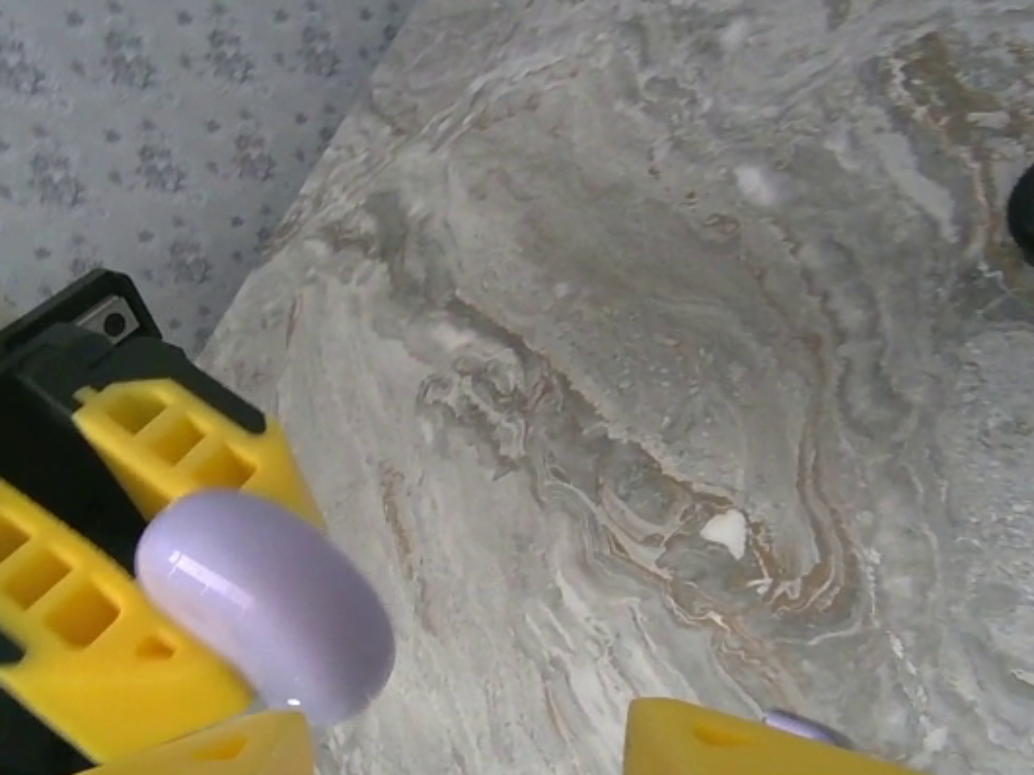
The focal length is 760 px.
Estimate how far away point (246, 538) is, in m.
0.12
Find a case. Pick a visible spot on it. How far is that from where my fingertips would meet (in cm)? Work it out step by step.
Where the fingertips would meet: pixel (466, 738), depth ≈ 9.3 cm
Case: pixel (265, 606), depth ≈ 11.6 cm
Forward = object depth - fingertip depth = 11.6 - 9.3 = 2.3 cm
Right of the fingertips ≈ -3.1 cm
Down from the fingertips ≈ -1.2 cm
Distance = √(forward² + right² + down²) = √(2.3² + (-3.1)² + (-1.2)²) = 4.0 cm
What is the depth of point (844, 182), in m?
0.35
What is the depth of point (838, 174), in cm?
35.2
